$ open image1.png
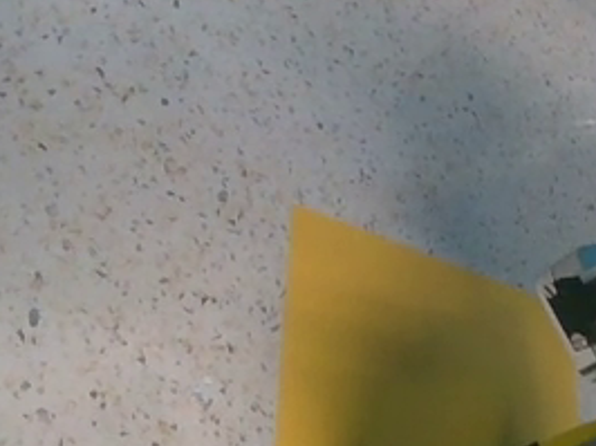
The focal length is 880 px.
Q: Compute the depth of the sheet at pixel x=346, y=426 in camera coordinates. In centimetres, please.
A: 32.8 centimeters
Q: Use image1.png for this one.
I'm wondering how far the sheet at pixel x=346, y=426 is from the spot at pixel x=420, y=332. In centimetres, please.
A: 6.0 centimeters
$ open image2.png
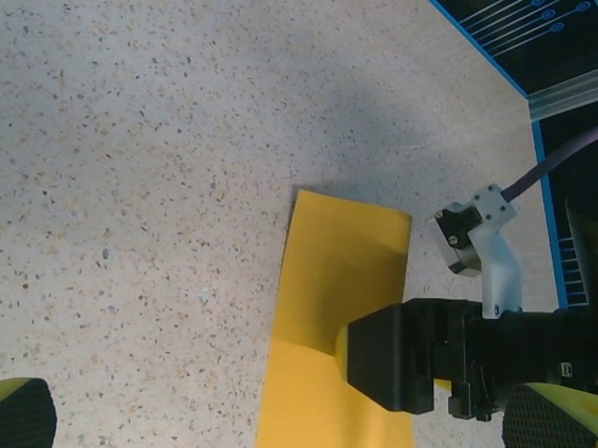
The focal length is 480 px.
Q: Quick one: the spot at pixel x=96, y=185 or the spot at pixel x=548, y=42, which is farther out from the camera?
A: the spot at pixel x=548, y=42
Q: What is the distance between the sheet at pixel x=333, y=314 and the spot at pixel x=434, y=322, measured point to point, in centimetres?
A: 9.5 centimeters
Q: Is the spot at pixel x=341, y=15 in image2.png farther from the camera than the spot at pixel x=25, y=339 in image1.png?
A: yep
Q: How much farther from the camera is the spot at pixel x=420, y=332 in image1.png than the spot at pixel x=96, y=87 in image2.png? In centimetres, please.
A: 11.4 centimeters
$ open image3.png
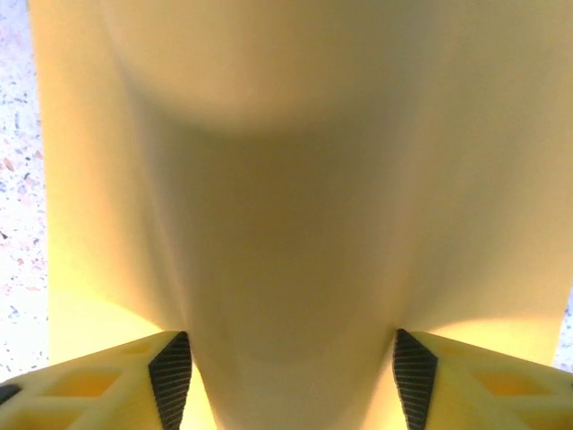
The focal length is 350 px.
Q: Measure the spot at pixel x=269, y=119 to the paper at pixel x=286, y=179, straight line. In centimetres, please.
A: 1.5 centimeters
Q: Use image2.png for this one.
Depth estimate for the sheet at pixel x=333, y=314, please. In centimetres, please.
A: 34.6 centimeters
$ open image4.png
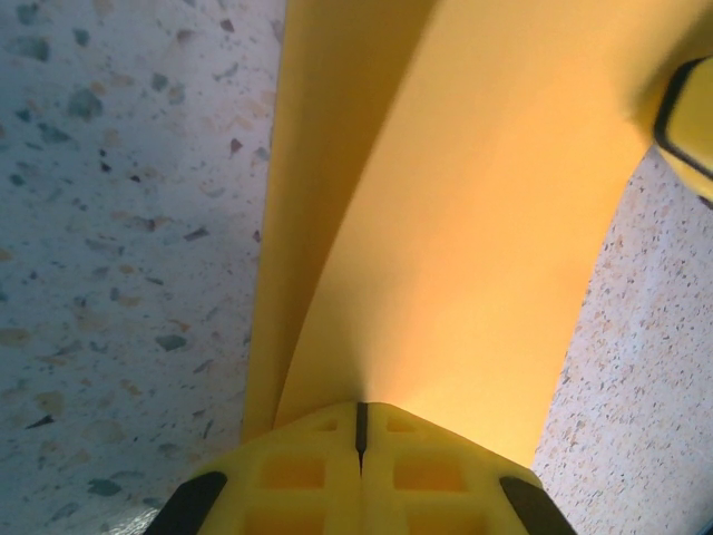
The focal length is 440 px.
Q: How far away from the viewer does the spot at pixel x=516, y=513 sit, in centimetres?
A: 5.5 centimeters
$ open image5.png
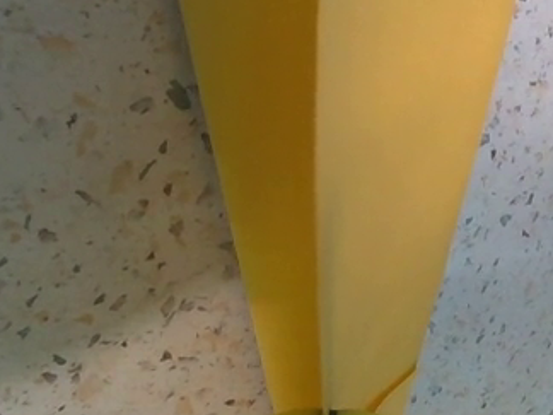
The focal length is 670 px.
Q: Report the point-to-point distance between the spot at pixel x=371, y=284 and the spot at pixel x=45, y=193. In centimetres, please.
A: 6.5 centimeters
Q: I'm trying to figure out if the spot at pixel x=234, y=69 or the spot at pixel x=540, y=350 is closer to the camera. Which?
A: the spot at pixel x=234, y=69
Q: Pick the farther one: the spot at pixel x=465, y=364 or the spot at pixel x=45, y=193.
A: the spot at pixel x=465, y=364
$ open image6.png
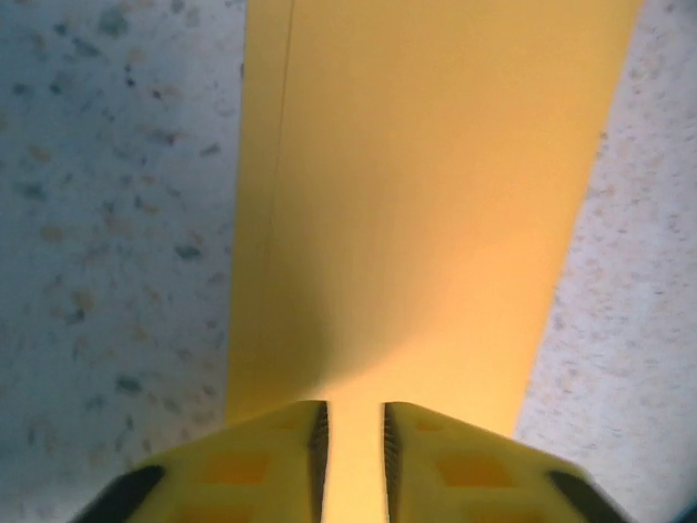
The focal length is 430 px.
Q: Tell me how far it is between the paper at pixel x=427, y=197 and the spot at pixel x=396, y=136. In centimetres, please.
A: 1.7 centimeters
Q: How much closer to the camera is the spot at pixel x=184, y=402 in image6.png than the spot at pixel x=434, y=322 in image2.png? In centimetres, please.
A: 18.1 centimeters
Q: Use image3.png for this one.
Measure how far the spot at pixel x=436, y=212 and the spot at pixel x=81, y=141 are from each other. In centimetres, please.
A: 9.4 centimeters
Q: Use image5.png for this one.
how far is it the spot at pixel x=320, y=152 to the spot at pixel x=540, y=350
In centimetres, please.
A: 12.9 centimeters
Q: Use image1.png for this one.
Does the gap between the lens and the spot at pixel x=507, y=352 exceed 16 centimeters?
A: yep
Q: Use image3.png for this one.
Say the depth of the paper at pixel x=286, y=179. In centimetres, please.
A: 8.9 centimeters
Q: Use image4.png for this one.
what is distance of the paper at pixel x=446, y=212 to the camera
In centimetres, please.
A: 8.7 centimeters
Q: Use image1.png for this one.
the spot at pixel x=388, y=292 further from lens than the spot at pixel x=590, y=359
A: yep
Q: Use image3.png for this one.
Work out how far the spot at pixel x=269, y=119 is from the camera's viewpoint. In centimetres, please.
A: 8.4 centimeters
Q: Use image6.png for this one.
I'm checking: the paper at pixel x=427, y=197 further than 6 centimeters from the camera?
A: yep
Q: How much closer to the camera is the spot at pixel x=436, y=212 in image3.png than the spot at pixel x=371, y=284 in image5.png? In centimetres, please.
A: 4.1 centimeters
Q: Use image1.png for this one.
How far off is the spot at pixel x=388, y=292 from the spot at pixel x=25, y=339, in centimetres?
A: 15.8 centimeters
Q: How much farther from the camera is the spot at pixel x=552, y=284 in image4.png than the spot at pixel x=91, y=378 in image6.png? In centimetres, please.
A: 4.2 centimeters
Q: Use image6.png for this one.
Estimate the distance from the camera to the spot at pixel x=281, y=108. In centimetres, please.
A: 7.4 centimeters
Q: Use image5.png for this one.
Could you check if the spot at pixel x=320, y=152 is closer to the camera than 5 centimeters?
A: nope
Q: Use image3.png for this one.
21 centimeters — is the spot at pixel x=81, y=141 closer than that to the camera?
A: yep
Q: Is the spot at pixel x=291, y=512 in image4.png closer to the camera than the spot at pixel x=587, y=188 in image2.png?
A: yep
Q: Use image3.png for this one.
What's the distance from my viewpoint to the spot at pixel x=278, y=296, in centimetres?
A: 10.0 centimeters
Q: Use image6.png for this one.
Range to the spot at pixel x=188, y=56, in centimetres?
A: 6.5 centimeters
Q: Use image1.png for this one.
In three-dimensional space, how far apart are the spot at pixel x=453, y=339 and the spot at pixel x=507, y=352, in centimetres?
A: 3.8 centimeters
